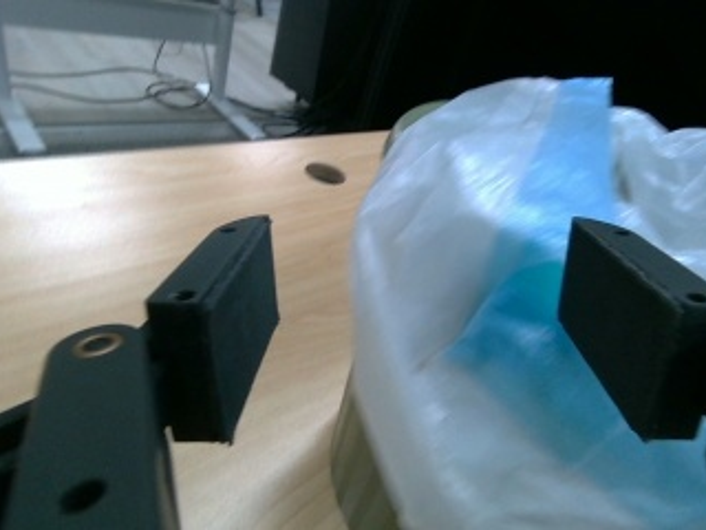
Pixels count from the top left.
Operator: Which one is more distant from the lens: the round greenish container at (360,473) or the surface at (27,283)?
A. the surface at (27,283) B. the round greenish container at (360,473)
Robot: A
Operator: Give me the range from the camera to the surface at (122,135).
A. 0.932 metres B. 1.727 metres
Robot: B
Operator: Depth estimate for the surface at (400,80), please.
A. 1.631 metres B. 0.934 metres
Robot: A
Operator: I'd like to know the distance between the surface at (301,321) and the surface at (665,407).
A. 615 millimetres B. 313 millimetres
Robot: B
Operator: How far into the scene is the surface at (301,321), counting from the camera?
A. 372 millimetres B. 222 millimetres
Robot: A
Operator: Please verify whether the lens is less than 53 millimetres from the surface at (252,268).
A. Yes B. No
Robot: B
